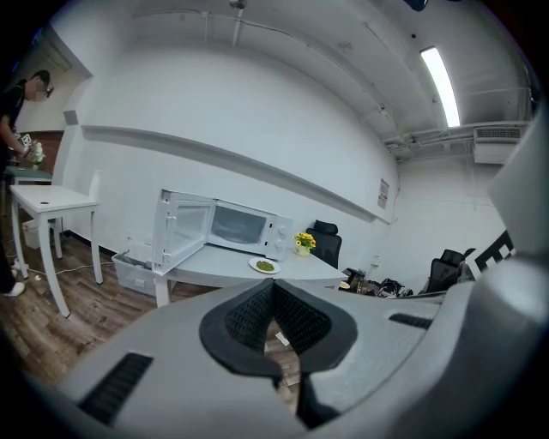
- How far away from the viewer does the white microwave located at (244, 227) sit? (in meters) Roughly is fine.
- roughly 0.73 m
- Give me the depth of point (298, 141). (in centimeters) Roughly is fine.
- roughly 138 cm
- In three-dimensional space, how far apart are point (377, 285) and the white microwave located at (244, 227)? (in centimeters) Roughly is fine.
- roughly 283 cm
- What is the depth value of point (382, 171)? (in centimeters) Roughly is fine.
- roughly 208 cm
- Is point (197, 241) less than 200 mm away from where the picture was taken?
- no
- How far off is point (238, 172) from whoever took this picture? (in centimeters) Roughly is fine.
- roughly 134 cm
